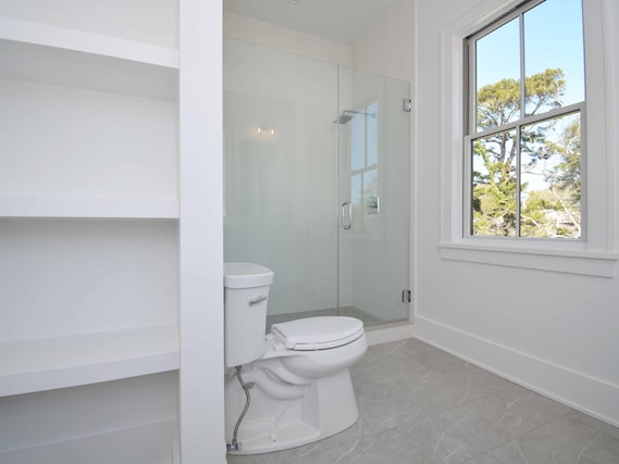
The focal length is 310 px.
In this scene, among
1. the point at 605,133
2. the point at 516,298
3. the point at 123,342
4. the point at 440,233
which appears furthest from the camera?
the point at 440,233

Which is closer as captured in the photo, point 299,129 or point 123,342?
point 123,342

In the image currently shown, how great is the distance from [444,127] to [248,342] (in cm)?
205

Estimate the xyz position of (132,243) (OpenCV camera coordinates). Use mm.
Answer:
(-727, 49, 1264)

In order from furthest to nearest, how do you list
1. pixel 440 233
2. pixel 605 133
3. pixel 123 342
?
1. pixel 440 233
2. pixel 605 133
3. pixel 123 342

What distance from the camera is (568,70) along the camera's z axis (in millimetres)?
1669

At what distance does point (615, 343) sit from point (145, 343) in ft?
6.53

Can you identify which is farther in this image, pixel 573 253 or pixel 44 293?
pixel 573 253

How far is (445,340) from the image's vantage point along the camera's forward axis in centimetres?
228

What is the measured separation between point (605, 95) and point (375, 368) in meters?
1.83

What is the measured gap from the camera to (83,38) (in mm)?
891

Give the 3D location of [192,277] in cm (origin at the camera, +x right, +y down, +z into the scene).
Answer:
(-38, 15, 99)

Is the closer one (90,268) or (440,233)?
(90,268)

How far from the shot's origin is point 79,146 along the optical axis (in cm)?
118

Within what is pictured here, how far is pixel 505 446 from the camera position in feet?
4.17

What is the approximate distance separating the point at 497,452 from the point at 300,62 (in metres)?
2.61

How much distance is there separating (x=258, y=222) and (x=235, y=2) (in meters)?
2.07

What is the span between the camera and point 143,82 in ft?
3.65

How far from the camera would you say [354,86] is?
8.51 ft

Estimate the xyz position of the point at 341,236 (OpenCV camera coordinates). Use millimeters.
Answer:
(257, 35, 2555)

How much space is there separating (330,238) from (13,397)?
196 centimetres

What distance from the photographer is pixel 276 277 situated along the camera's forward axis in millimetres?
2362

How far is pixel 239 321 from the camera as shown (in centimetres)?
117
